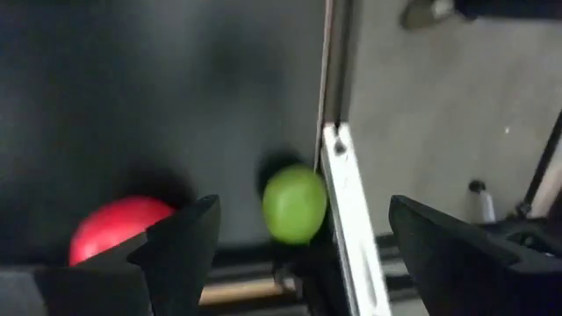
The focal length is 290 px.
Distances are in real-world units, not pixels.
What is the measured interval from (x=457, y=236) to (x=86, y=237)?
181 mm

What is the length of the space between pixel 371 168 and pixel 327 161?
4.8cm

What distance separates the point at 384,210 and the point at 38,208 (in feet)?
0.862

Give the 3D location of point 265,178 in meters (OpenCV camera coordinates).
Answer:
(-0.013, 0.014, 0.220)

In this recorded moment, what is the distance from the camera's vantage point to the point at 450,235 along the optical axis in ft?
0.243

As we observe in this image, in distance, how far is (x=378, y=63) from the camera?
0.203m

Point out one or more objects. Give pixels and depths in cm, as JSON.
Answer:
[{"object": "raised rail", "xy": [346, 211], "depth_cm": 18.4}, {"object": "green fruit", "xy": [294, 204], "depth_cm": 18.7}]

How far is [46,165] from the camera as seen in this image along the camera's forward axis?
18.4cm

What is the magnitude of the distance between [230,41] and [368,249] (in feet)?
0.510

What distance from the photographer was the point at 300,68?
194 millimetres

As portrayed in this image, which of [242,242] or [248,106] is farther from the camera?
[242,242]

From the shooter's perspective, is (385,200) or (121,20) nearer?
(121,20)

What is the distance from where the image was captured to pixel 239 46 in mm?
181

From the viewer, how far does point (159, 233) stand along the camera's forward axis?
2.83 inches

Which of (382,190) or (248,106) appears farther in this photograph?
(382,190)

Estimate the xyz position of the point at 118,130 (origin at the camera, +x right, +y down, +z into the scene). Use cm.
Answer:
(-10.8, -2.0, 18.6)

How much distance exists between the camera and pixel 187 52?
17.6 centimetres

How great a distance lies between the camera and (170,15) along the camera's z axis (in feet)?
0.548
